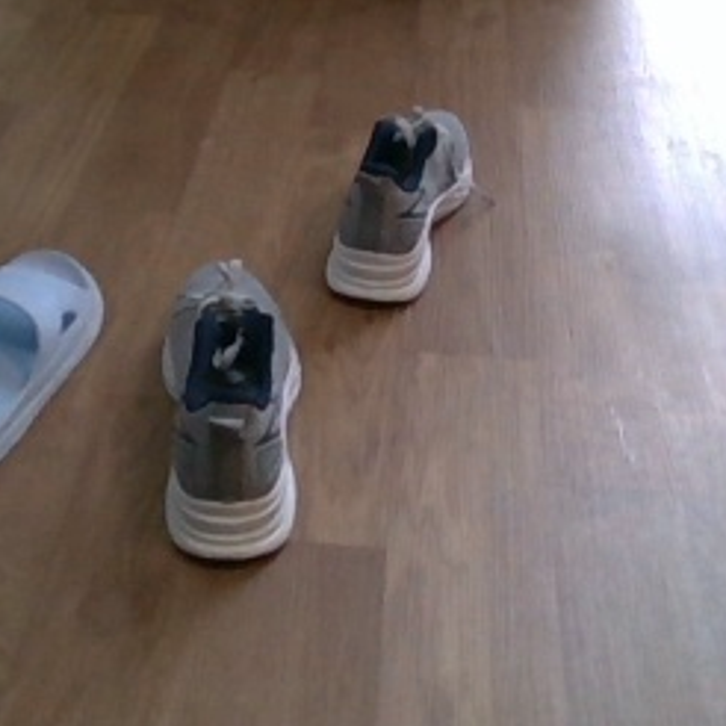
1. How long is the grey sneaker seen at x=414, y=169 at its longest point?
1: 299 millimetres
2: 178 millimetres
2
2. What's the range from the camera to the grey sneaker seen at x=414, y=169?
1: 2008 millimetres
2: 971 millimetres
2
